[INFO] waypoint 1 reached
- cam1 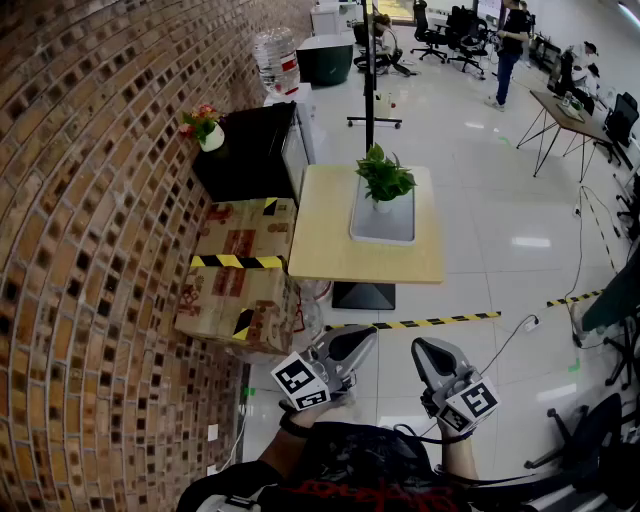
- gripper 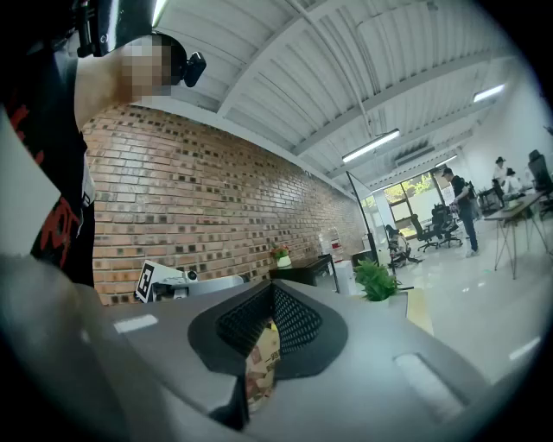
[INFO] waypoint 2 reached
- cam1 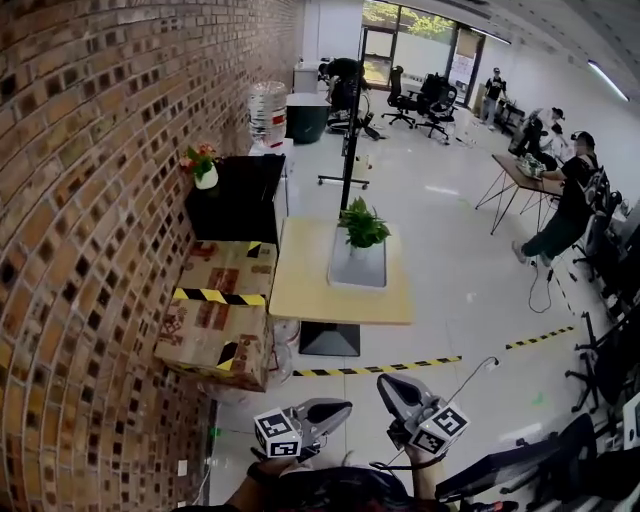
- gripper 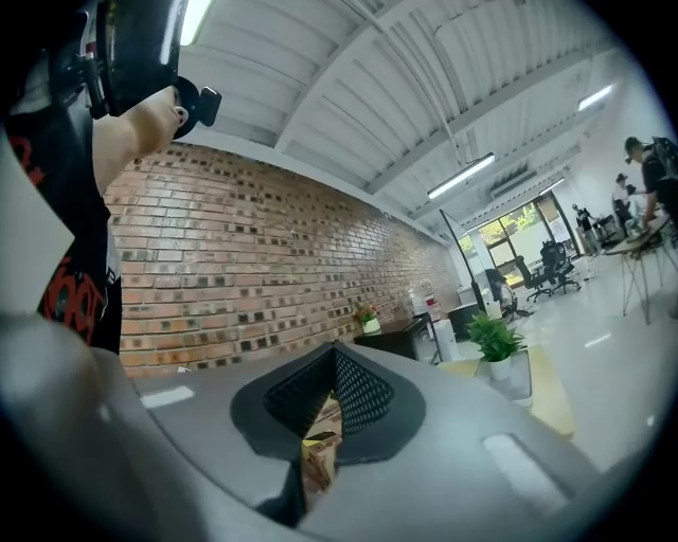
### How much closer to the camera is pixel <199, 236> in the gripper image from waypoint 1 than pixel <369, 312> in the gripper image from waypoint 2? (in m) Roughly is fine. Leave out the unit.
0.31

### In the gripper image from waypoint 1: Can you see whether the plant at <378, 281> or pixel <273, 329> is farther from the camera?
pixel <273, 329>

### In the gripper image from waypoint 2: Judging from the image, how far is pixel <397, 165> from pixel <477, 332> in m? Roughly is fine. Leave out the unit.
2.41

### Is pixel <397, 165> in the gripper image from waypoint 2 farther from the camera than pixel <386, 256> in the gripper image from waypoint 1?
Yes

